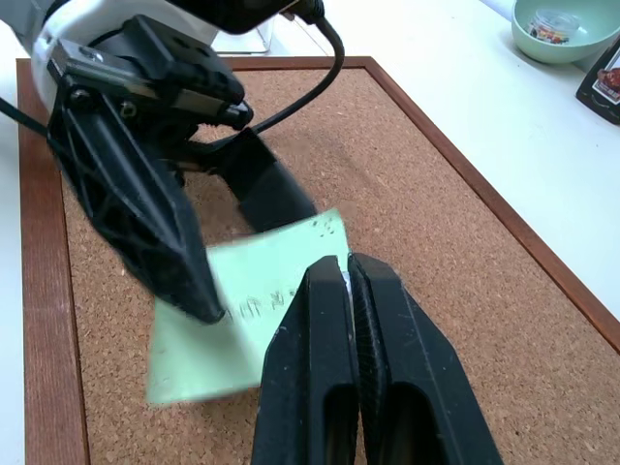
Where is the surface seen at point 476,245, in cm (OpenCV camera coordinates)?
(10.9, 0.8, 24.2)

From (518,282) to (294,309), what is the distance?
0.674 feet

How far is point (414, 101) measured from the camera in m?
0.35

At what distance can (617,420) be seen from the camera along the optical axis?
7.32 inches

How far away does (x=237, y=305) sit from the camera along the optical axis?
12.7 centimetres

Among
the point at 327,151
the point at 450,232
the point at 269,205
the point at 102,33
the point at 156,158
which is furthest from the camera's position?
the point at 327,151

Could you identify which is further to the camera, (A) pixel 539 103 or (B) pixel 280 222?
(A) pixel 539 103

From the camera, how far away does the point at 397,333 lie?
0.07m

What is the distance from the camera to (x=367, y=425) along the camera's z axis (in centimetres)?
6.6

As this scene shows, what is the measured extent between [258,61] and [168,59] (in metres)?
0.22

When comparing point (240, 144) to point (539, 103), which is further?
point (539, 103)

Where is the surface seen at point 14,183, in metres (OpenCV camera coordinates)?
(-0.154, -0.026, 0.198)

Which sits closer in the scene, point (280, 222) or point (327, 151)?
point (280, 222)

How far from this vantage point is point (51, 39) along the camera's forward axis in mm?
127

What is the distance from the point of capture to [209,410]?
5.87 inches

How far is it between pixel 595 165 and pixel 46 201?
44.1 centimetres

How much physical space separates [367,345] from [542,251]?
234mm

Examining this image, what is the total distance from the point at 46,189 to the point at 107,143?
0.12m

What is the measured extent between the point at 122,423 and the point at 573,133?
0.46 metres

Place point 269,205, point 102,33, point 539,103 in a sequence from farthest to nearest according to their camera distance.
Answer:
point 539,103
point 269,205
point 102,33

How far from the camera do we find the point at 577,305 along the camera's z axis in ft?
0.75

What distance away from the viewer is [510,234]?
25.6cm

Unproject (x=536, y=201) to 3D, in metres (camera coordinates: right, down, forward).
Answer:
(0.180, -0.024, 0.294)
